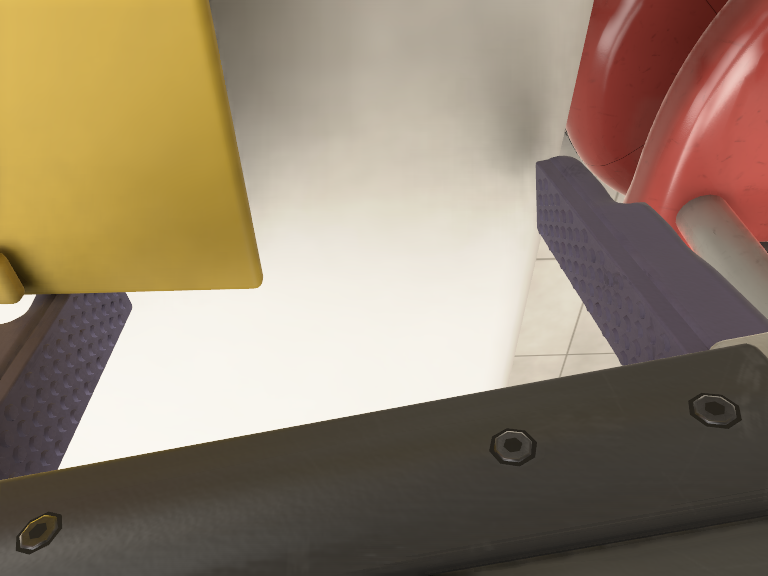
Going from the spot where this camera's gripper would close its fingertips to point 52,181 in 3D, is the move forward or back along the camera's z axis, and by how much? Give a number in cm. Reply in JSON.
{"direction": "back", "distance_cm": 4.4}

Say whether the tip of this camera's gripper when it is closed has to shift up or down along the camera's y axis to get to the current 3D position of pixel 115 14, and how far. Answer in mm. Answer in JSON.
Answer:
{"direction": "up", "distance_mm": 28}

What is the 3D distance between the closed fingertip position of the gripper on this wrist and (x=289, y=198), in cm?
2.3

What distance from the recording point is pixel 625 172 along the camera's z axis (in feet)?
2.774

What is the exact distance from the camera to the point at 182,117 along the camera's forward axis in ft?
0.328

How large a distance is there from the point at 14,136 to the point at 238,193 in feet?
0.127

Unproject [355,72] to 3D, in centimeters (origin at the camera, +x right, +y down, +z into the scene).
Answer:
(-0.7, -5.3, 14.2)

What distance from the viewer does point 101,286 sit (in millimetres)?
126

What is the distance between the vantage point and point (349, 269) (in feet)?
0.608

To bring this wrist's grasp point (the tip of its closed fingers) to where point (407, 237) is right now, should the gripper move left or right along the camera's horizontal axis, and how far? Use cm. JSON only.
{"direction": "right", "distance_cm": 2.3}

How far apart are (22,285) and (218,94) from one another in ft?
0.205

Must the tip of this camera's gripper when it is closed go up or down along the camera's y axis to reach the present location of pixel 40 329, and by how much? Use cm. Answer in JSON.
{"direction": "down", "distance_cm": 2.2}

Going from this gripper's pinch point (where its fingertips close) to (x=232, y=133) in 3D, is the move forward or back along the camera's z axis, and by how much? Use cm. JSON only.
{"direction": "back", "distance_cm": 4.7}

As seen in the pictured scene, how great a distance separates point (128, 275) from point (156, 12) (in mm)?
56

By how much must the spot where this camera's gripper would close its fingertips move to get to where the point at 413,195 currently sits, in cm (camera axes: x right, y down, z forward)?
(2.4, -1.3, 1.6)

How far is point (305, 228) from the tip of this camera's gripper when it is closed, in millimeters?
24

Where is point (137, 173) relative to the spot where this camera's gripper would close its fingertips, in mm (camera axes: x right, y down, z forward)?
(-30, -8, -44)

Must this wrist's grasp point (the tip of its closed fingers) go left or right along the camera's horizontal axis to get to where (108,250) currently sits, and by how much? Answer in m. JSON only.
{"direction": "left", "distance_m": 0.041}

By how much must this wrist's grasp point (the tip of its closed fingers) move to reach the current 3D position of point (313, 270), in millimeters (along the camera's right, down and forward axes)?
(-7, 8, 34)

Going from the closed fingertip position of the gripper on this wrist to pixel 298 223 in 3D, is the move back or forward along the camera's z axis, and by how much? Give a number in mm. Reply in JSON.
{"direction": "forward", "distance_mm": 21}
